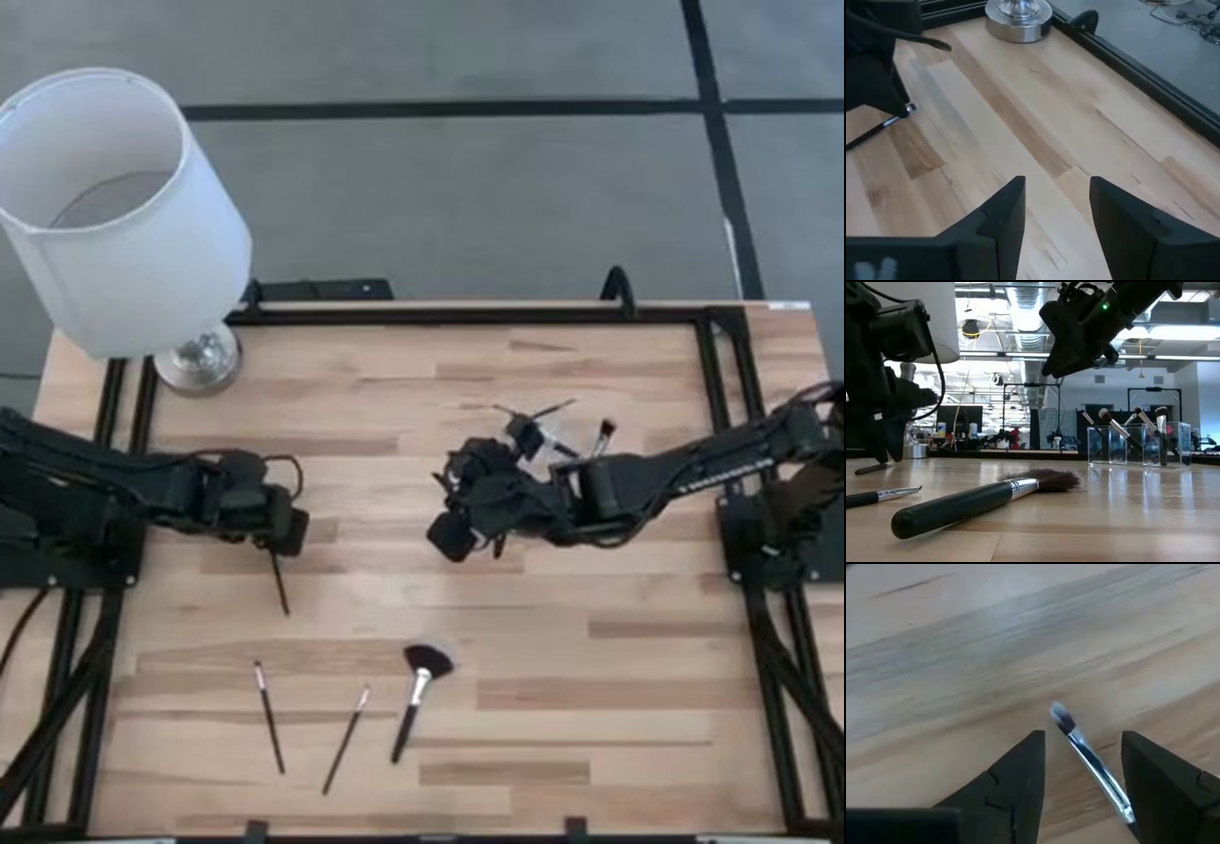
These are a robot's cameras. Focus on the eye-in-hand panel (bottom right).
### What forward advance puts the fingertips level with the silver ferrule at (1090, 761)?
I'd say 0.8cm.

